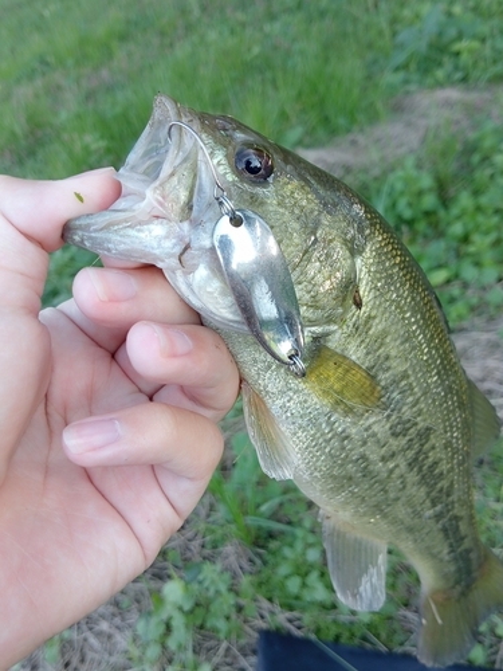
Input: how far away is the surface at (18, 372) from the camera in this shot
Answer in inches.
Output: Around 8.8 inches.
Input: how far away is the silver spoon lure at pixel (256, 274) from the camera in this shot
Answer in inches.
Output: Around 8.6 inches.
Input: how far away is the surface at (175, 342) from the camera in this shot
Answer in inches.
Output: Around 8.8 inches.
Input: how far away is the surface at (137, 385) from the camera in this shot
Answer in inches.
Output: Around 10.4 inches.
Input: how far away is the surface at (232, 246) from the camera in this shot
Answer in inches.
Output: Around 8.5 inches.
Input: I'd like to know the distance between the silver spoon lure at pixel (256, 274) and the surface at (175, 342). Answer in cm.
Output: Around 2.7 centimetres.
